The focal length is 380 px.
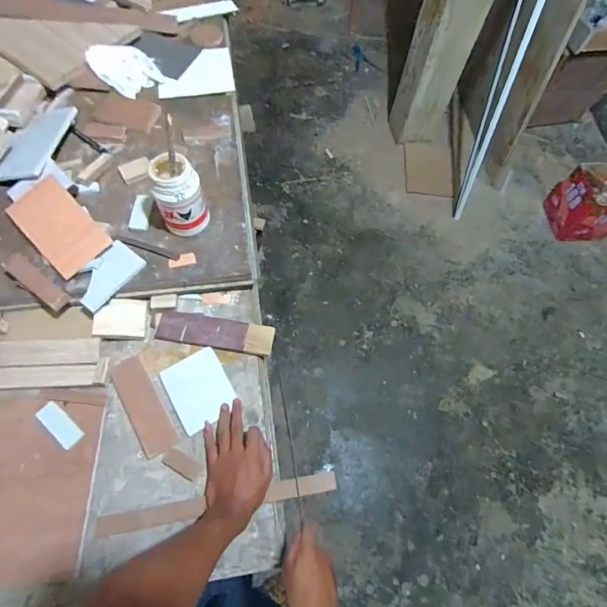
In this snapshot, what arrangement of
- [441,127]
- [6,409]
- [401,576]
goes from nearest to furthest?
1. [6,409]
2. [401,576]
3. [441,127]

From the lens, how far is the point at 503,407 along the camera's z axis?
1.45 metres

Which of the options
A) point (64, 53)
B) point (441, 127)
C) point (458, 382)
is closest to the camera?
point (64, 53)

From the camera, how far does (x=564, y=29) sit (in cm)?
123.5

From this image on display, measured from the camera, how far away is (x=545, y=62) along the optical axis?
1.37m

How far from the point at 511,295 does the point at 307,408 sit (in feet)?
3.37

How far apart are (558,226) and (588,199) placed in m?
0.15

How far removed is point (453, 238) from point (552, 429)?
0.87 meters

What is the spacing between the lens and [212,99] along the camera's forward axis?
2.725 ft

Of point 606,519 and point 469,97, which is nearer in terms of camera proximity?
point 606,519

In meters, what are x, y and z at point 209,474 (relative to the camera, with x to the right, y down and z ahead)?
(-0.140, 0.255, 0.570)

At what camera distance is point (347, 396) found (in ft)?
4.74

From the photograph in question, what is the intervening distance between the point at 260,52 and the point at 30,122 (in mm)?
1880

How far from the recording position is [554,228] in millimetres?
1758

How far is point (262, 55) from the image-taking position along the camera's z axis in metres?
2.24

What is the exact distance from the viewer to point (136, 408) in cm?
61.6

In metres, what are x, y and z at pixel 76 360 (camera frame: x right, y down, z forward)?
(-0.367, 0.092, 0.618)

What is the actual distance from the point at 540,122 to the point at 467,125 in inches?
20.34

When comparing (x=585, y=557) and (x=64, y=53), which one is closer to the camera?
(x=64, y=53)

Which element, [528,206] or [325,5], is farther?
[325,5]

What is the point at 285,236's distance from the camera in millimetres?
1710

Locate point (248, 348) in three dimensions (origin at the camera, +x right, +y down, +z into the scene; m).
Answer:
(-0.093, 0.077, 0.652)

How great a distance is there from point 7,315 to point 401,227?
1.54 m
